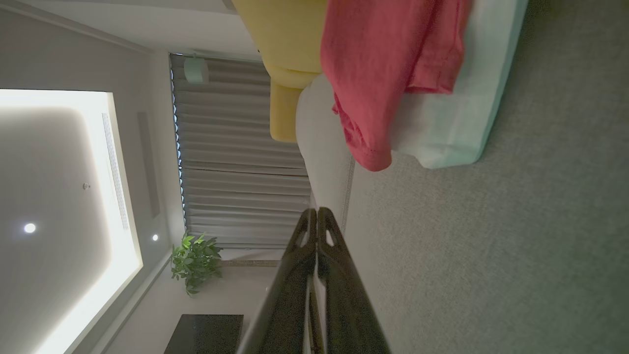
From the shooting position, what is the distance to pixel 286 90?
2.580 m

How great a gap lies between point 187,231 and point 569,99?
4.539 metres

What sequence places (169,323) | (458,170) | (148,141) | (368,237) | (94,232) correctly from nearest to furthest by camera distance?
(458,170), (368,237), (94,232), (169,323), (148,141)

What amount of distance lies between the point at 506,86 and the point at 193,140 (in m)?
3.970

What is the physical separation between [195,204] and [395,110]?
4.201 metres

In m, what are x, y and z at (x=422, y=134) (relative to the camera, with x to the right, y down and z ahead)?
(0.068, -0.039, 0.152)

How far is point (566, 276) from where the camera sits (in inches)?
3.77

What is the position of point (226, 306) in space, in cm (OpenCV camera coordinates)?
(-112.1, 139.1, 303.3)

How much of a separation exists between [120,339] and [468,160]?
11.605ft

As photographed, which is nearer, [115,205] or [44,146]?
[44,146]

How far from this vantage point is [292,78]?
168.0cm

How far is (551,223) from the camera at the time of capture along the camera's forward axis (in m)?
0.102

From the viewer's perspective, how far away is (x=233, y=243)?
4145 mm

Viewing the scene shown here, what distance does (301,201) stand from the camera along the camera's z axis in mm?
3986

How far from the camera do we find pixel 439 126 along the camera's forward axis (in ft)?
0.470

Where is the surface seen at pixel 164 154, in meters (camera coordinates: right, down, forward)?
(-2.213, -0.615, 3.518)

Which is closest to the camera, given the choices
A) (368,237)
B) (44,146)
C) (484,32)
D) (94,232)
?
(484,32)

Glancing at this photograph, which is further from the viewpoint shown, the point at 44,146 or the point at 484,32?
the point at 44,146

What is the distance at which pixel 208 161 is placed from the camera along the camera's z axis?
3.645 metres

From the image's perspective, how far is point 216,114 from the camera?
344.0 cm

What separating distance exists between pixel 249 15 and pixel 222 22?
135.2 centimetres

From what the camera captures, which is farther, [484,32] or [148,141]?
[148,141]

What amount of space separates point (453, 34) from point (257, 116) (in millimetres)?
3658
